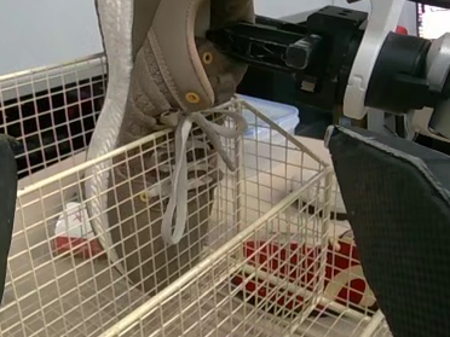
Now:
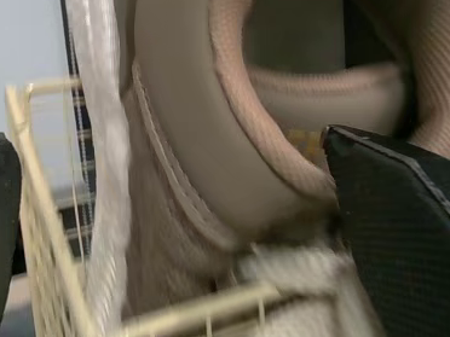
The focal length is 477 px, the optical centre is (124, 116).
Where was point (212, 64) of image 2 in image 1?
moved
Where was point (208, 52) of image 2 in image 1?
moved
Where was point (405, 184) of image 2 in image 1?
on the gripper
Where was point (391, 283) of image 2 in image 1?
on the gripper
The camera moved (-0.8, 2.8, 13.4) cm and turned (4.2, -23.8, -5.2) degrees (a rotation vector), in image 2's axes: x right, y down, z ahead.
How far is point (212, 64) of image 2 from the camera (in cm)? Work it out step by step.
Match in image 1: it moved, so can't triangulate
Estimated depth ≈ 8.8 cm
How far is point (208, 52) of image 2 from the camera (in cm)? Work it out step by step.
Match in image 1: it moved, so can't triangulate
Estimated depth ≈ 8.8 cm
